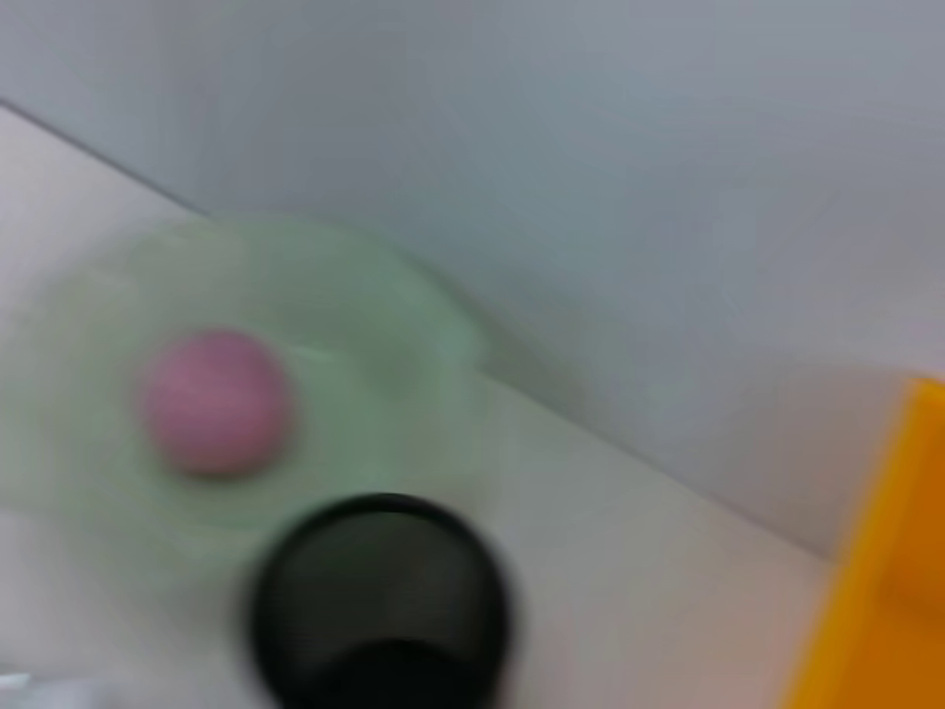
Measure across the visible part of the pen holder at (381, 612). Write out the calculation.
Actual span ≈ 7.8 cm
Edge pixels: (251, 601), (508, 601)
Span in pixels = 508 − 251 = 257 px
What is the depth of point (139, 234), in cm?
45.1
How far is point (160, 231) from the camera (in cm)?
45.3
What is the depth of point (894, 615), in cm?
38.5
